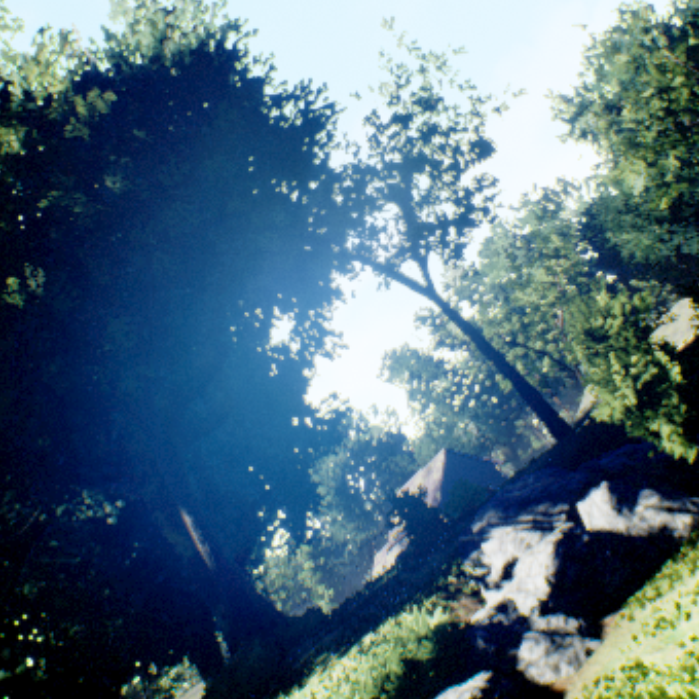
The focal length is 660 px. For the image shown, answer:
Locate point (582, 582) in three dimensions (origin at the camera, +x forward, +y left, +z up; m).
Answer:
(14.47, -4.79, -4.61)

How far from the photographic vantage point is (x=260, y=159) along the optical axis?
87.0ft

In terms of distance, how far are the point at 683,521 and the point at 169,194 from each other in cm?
1944

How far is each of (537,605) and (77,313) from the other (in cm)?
2297

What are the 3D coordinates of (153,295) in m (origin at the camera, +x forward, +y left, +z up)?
(25.66, 7.63, 2.29)

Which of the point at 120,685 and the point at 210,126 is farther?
the point at 120,685

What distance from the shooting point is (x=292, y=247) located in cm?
2742

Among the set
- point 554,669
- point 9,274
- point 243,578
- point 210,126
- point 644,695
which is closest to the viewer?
point 644,695

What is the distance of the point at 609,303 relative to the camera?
14211 mm

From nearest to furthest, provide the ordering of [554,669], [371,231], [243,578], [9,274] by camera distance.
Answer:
[554,669] < [9,274] < [243,578] < [371,231]

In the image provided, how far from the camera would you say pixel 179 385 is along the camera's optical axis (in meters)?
30.9

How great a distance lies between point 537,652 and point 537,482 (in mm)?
6117

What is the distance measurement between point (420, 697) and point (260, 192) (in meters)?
20.7

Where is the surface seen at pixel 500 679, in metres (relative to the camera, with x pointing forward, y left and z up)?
(12.17, -2.54, -5.37)

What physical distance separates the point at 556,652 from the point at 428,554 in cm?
786

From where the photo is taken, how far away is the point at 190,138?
26.4 metres

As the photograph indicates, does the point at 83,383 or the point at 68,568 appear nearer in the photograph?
the point at 83,383

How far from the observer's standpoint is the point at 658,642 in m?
10.8

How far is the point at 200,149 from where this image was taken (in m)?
26.4

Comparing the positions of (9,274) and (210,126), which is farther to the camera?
(210,126)

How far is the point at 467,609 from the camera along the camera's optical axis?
15.7m

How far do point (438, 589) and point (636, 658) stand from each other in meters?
6.34

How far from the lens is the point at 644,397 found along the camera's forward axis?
1347 cm
